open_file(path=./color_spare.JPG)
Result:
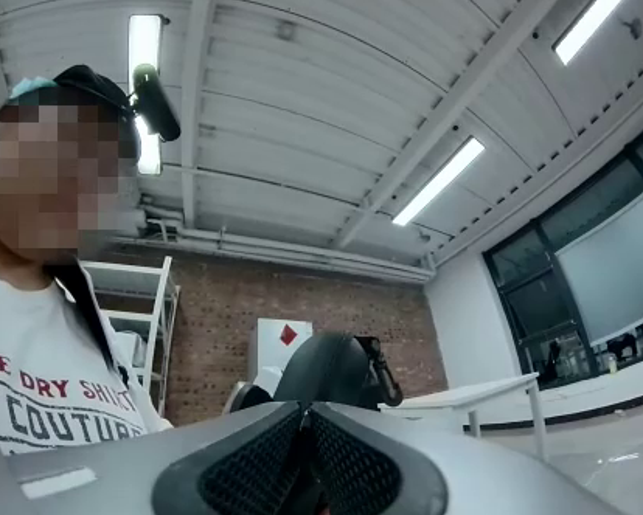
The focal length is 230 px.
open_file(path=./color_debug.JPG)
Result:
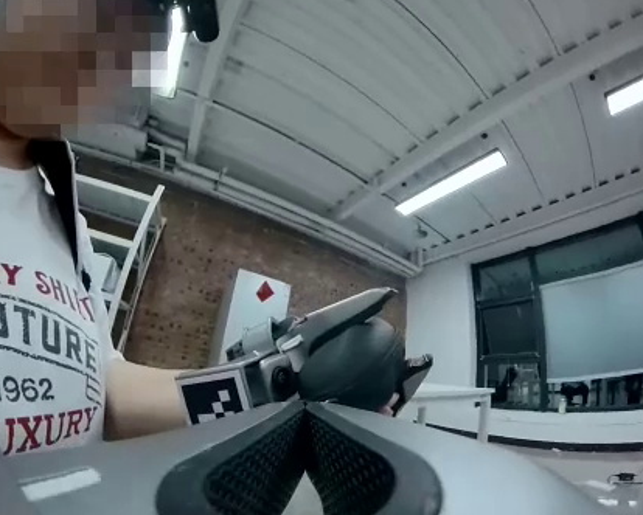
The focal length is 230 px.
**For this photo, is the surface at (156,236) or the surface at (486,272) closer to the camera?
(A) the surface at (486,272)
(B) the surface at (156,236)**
B

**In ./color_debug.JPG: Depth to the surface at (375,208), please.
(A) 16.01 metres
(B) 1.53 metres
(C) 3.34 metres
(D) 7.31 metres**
C

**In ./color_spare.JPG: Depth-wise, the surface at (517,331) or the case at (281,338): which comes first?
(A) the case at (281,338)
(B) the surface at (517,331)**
A

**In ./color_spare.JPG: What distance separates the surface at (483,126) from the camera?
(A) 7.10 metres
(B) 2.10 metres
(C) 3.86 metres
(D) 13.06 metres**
B

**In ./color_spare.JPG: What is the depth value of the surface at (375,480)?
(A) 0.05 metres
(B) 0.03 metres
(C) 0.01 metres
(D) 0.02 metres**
A

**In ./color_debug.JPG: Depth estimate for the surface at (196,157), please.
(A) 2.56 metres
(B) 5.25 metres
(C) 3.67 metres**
A

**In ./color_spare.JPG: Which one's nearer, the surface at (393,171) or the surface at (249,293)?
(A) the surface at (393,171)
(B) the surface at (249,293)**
A

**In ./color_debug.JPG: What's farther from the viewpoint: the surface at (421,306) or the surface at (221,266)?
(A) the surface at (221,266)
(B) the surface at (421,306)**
B

